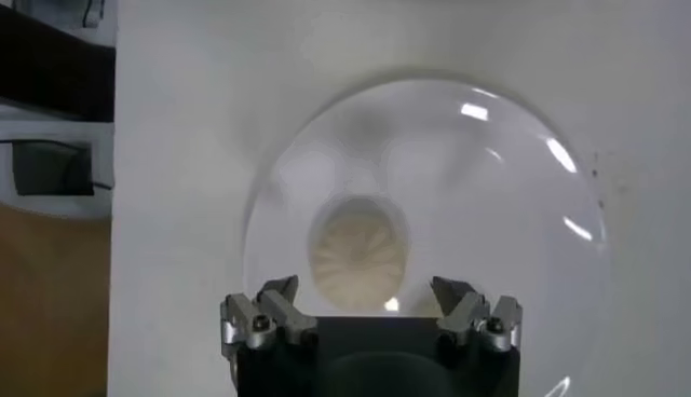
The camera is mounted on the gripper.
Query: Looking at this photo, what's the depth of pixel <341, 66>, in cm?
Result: 31.4
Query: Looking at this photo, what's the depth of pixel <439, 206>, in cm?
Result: 31.2
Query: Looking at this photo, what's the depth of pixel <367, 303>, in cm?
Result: 30.7
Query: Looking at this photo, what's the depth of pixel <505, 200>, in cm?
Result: 31.4
